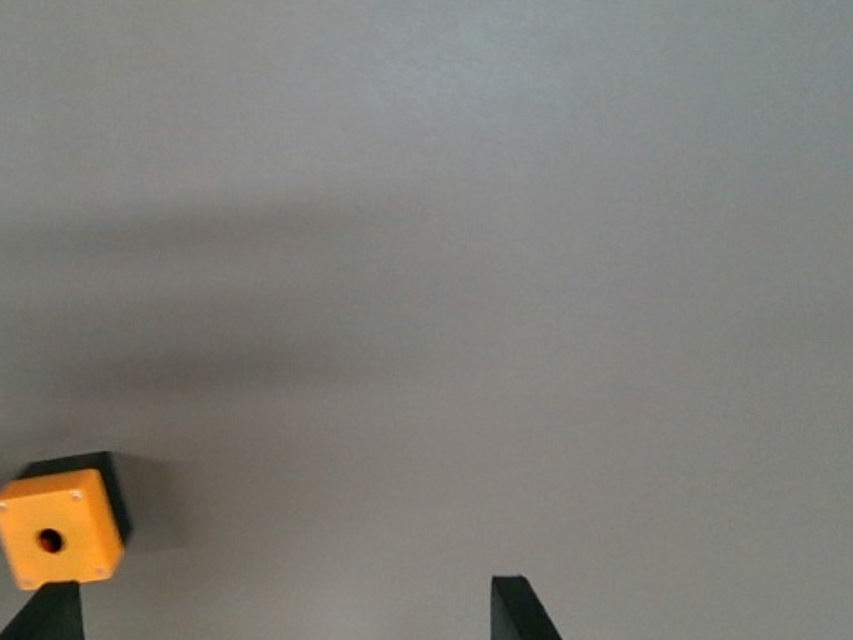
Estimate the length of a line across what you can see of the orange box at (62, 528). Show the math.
Real size ~ 8.3 cm
Edge pixels: (0, 538), (115, 521)
Apparent size = sqrt((115 - 0)**2 + (538 - 521)**2) = 116 px
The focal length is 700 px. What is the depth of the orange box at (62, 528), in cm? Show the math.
Depth = focal length * real size / apparent size = 700 * 8.3 / 116 = 50.1 cm
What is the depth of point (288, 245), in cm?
50.2
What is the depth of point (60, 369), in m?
0.536
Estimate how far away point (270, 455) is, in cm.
55.2
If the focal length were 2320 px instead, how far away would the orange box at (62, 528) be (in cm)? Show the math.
Depth = focal length * real size / apparent size = 2320 * 8.3 / 116 = 166.0 cm
